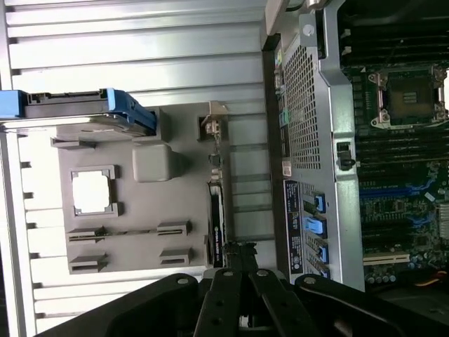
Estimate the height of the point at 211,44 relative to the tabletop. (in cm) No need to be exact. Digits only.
0
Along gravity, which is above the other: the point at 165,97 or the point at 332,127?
point at 332,127
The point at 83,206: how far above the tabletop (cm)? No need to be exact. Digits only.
2
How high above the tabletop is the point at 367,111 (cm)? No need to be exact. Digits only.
2
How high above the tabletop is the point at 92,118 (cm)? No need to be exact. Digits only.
15
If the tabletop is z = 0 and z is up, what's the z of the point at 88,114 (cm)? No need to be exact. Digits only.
16
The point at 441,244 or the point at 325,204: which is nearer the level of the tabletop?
point at 441,244
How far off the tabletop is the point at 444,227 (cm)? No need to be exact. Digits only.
2
